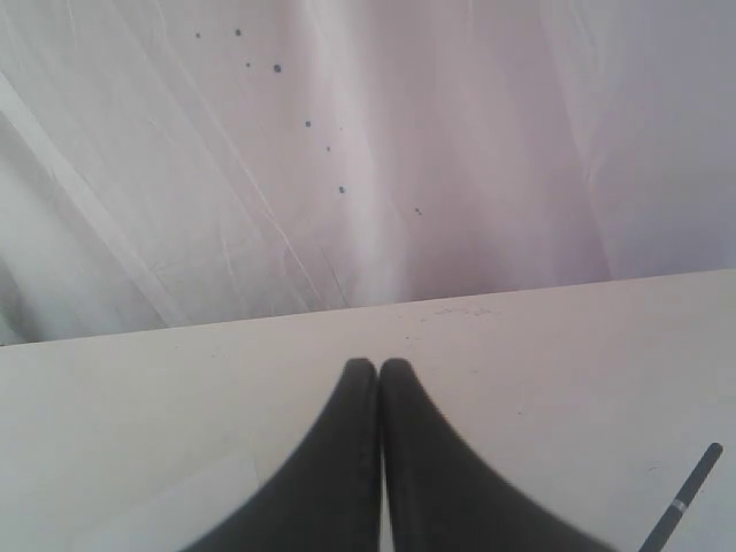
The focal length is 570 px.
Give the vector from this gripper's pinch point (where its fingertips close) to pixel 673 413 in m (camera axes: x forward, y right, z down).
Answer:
(0.375, 0.263, 0.106)

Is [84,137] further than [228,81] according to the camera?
Yes

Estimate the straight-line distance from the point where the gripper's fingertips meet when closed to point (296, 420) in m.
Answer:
0.57

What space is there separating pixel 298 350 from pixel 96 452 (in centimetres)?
29.4

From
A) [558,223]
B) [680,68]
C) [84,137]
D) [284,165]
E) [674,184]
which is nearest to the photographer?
[680,68]

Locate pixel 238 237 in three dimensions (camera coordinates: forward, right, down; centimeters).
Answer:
(94.0, -21.3, -2.3)

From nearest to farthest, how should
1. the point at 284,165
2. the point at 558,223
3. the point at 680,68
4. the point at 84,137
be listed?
the point at 680,68 → the point at 558,223 → the point at 284,165 → the point at 84,137

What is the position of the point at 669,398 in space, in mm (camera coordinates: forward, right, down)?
(509, 269, 131)

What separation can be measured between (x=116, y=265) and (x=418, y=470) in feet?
3.69

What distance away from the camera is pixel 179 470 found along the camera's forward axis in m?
0.66

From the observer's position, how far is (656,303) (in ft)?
2.00

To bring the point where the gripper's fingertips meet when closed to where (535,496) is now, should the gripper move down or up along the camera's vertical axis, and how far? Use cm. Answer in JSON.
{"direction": "down", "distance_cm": 17.1}

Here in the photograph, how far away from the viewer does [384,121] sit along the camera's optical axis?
727 millimetres

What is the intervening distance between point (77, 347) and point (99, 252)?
0.592 feet

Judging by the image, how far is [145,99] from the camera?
0.83 meters

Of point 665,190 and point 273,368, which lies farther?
point 273,368

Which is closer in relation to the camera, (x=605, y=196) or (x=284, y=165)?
(x=605, y=196)

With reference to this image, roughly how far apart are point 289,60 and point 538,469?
21.58 inches

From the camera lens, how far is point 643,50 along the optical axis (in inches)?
23.01

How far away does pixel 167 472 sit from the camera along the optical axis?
670 mm

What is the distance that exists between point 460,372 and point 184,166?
53.6 cm

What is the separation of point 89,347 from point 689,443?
94.7 centimetres

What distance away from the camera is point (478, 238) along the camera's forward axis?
0.78 metres

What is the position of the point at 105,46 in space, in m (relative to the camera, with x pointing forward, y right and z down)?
(0.802, -0.367, -0.287)

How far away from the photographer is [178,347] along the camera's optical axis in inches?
35.74

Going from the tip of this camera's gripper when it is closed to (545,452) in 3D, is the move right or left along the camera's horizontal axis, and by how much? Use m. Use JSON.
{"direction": "right", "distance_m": 0.157}

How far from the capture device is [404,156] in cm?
74.6
